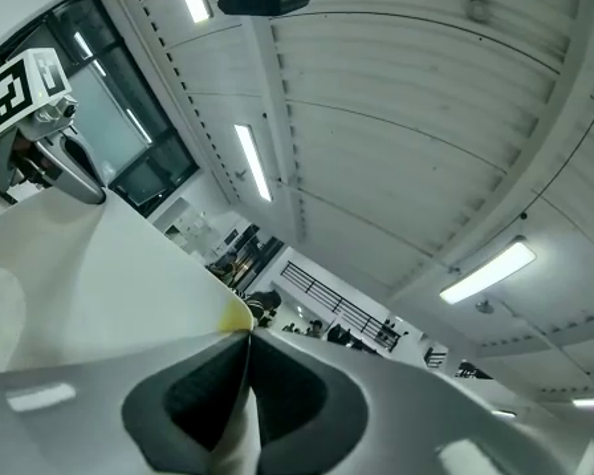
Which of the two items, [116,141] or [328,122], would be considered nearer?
[328,122]

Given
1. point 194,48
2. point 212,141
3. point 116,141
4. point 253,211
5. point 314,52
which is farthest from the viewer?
point 253,211

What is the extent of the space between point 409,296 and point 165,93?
4.537 m

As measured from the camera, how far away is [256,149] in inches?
74.84

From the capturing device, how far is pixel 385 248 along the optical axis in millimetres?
2509

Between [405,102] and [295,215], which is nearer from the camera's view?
[405,102]

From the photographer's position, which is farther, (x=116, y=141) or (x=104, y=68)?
(x=116, y=141)

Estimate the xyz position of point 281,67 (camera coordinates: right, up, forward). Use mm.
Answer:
(-60, 1393, 1341)

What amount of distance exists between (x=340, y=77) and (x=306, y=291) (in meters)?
5.851

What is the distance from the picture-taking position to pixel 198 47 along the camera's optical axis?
1.419 metres

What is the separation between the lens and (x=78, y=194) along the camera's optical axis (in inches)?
5.19

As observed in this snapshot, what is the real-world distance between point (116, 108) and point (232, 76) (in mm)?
1823

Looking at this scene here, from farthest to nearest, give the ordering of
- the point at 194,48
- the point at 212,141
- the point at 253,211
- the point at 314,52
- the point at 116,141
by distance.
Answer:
the point at 253,211, the point at 212,141, the point at 116,141, the point at 194,48, the point at 314,52

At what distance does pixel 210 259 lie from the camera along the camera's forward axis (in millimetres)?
3946

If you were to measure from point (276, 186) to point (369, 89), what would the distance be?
1.724 m

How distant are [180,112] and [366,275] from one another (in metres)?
3.831

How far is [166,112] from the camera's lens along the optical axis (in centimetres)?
226.9

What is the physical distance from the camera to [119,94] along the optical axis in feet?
5.489

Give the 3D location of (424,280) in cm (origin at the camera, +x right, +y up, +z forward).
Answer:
(153.8, -51.0, 227.8)

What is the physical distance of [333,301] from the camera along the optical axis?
6.437 m

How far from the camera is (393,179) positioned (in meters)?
1.690

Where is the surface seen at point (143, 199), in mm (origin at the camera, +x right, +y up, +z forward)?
(-2627, 657, 2785)

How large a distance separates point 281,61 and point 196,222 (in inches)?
110.98
